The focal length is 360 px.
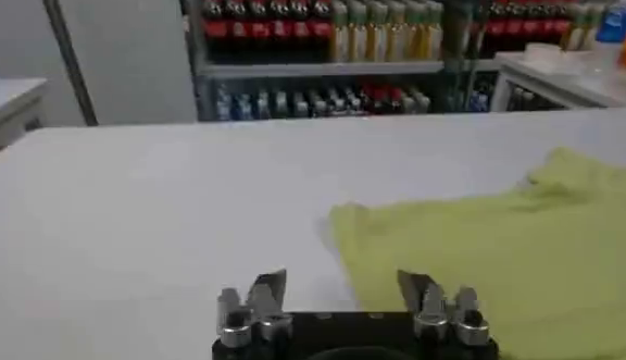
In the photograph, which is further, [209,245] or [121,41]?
[121,41]

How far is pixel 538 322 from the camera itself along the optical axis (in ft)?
0.92

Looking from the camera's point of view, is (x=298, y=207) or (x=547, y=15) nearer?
(x=298, y=207)

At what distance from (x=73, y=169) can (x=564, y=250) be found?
618 millimetres

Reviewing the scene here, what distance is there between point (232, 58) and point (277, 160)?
0.89m

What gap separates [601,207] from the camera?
0.43 m

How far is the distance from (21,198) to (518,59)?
4.355ft

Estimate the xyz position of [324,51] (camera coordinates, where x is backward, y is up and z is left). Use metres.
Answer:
(-1.333, 0.470, -0.043)

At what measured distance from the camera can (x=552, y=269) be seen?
1.101ft

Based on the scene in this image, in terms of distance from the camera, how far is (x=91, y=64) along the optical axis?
5.614 feet

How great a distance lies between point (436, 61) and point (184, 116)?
4.103 feet

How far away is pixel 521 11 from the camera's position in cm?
136.2

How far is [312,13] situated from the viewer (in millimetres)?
1251

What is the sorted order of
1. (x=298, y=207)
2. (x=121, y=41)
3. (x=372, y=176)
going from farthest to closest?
(x=121, y=41) → (x=372, y=176) → (x=298, y=207)

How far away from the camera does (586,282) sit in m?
0.32

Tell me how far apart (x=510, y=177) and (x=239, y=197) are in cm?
36.8

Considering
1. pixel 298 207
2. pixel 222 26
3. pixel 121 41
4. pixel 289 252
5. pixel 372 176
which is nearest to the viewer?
pixel 289 252

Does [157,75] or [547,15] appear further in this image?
[157,75]

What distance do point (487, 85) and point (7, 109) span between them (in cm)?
158.0

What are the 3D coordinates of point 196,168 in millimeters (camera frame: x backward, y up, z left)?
(-507, 16, 163)

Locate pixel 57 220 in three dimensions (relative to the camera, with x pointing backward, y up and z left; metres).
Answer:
(-0.402, -0.045, 0.285)

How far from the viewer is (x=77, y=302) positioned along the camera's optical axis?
303mm

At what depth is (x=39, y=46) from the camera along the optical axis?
1.65 metres
